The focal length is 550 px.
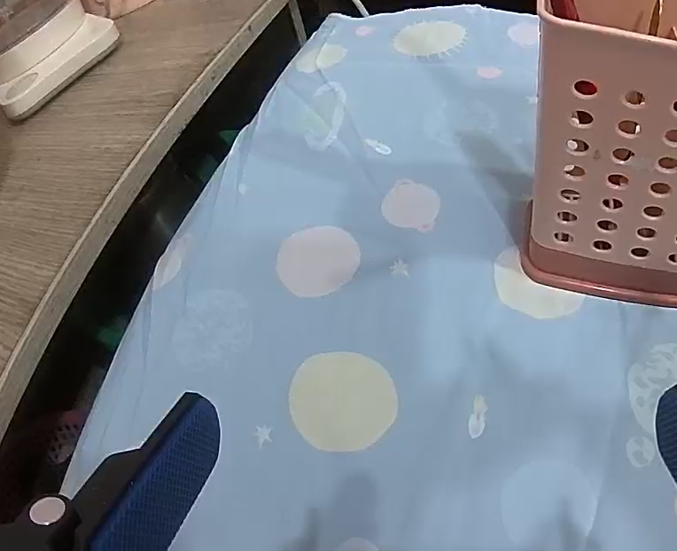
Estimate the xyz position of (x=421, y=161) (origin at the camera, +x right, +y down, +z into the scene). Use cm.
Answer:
(5.2, -7.2, 33.6)

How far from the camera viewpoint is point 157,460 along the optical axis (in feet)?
0.29

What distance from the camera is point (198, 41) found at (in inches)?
17.30

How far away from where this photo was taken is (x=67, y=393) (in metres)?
0.58

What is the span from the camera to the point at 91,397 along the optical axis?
58.6 centimetres

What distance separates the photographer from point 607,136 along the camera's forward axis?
18.7 centimetres

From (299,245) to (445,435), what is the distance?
0.461 feet

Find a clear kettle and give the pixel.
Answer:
(7,3)

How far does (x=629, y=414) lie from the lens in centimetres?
21.6

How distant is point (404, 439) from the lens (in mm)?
241

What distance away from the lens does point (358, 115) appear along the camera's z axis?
377mm

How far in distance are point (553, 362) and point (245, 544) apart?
0.17 meters

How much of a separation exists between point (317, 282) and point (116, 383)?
13.5 centimetres

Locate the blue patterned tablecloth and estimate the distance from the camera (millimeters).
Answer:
(415, 332), 270 millimeters

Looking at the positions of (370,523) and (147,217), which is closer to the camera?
(370,523)

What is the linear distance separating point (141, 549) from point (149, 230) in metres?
0.47

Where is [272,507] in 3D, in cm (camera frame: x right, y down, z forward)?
(-3.4, 10.7, 23.7)

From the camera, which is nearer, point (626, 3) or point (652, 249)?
point (626, 3)

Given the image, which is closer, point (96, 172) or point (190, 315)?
point (190, 315)
